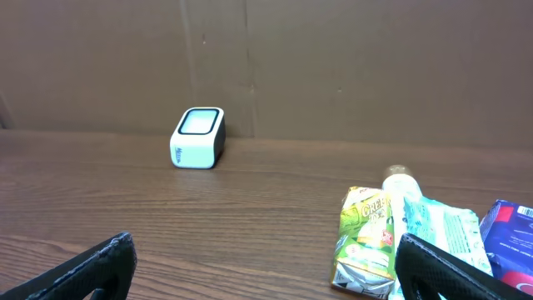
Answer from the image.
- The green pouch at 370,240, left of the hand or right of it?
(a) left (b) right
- b
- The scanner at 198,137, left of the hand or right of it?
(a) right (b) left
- b
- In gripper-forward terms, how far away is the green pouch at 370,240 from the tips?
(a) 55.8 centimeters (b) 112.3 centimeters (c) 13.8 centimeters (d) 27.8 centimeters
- c
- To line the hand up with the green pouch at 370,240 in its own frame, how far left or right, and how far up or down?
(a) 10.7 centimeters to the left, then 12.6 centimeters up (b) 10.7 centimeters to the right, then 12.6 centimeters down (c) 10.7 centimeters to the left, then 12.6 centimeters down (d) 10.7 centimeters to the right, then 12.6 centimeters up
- b
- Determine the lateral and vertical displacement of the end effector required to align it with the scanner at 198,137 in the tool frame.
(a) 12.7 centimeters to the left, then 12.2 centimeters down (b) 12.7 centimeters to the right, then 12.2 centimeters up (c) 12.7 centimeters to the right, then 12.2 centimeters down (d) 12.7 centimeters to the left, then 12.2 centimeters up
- a
